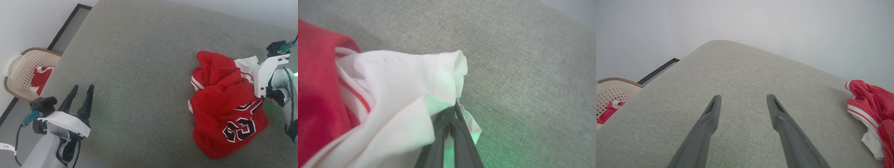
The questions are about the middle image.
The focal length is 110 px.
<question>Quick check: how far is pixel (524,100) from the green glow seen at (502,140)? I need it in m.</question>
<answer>Somewhere around 0.043m.</answer>
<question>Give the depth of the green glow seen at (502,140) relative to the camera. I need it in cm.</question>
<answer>Looks like 10.1cm.</answer>
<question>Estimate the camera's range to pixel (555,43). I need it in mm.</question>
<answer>The depth is 129mm.</answer>
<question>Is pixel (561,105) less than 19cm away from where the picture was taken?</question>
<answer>Yes.</answer>
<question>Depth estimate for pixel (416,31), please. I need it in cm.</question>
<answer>Looks like 12.4cm.</answer>
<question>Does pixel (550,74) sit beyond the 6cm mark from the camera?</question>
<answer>Yes.</answer>
